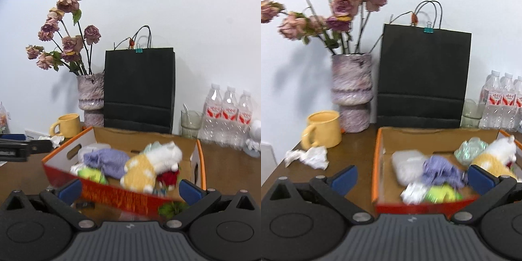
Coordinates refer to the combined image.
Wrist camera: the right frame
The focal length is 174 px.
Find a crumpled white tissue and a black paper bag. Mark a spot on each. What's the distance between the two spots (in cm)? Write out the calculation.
Crumpled white tissue: at (308, 157), depth ≈ 34.5 cm
Black paper bag: at (423, 77), depth ≈ 47.0 cm
Gap across the image ≈ 34.2 cm
Depth gap = 47.0 - 34.5 = 12.5 cm
Distance = sqrt(gap across the image^2 + depth gap^2) = sqrt(34.2^2 + 12.5^2) = 36.4 cm
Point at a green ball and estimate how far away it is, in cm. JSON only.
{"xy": [441, 194], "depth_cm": 25.6}
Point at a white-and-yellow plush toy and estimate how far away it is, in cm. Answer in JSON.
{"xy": [499, 154], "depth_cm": 30.3}
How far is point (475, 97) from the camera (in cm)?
62.0
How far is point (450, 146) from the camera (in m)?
0.44
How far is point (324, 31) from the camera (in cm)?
38.2
